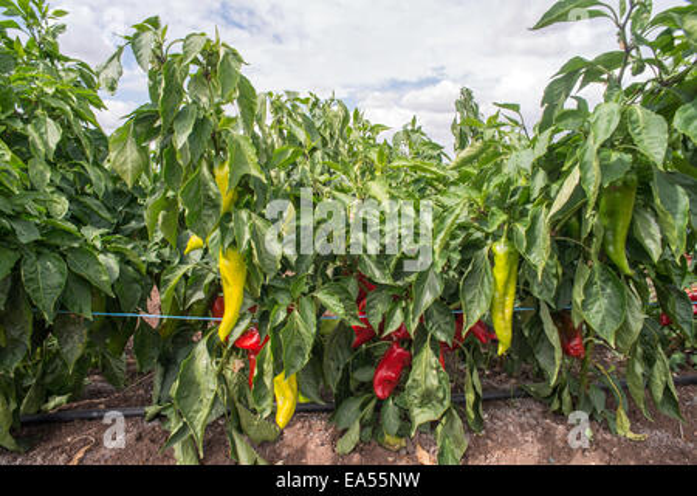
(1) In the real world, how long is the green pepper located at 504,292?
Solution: 0.168 metres
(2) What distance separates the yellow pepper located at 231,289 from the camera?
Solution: 0.828 metres
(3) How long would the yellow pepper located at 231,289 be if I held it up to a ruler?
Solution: 0.138 metres
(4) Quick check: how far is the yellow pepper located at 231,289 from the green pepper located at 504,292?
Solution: 0.400 metres
